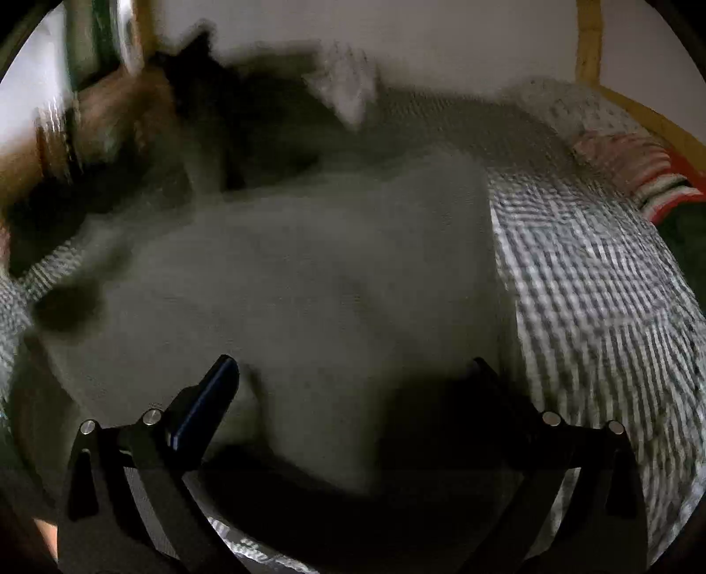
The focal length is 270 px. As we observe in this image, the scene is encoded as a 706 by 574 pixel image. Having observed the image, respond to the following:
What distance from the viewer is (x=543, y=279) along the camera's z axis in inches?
6.10

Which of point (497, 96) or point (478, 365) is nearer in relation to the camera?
point (478, 365)

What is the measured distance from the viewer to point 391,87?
82.6cm

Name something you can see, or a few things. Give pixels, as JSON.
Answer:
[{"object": "checked bed cover", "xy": [596, 287]}]

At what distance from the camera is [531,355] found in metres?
0.120

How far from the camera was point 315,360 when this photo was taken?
0.115 m

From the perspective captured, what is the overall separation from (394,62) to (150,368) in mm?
1119

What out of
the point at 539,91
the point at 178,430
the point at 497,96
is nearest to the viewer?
the point at 178,430

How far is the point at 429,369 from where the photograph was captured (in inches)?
4.36

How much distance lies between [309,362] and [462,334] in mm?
70

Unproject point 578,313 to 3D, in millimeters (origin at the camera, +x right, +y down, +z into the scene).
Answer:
(148, 16, 130)

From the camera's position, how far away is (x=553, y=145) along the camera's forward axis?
15.98 inches

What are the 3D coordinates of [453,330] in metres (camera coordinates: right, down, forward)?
(0.048, 0.020, 0.119)

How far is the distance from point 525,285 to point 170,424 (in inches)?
7.75

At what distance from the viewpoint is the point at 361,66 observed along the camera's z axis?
1.949 ft

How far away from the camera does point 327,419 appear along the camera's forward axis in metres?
0.102

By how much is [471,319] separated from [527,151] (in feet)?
1.432

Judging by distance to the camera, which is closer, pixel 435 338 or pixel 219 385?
pixel 219 385
